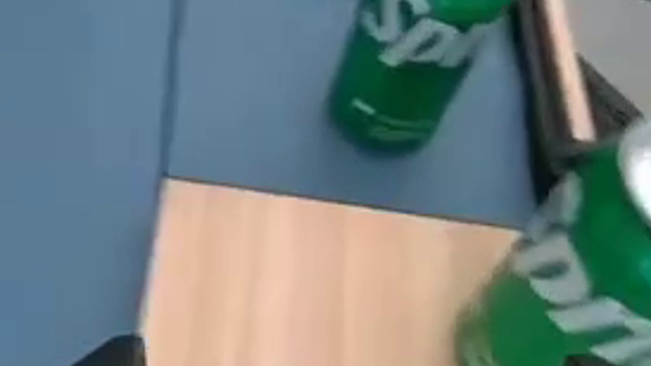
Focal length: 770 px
Let me check the distance from the spot at (257, 253) to the spot at (41, 60).
A) 7.2 inches B) 3.4 inches
A) 7.2 inches
Camera distance of the spot at (523, 165)?
A) 29.4 inches B) 17.4 inches C) 10.3 inches D) 49.9 inches
B) 17.4 inches
Depth estimate for the spot at (257, 253), please.
A) 24.8 inches B) 49.2 inches C) 97.6 inches D) 12.5 inches
D) 12.5 inches
Under 8 inches from the camera, the spot at (160, 58)?
A) Yes B) No
B) No
If I drew a straight line from the spot at (157, 158) to the spot at (160, 58), how long would it be?
A) 2.8 inches B) 5.1 inches
A) 2.8 inches
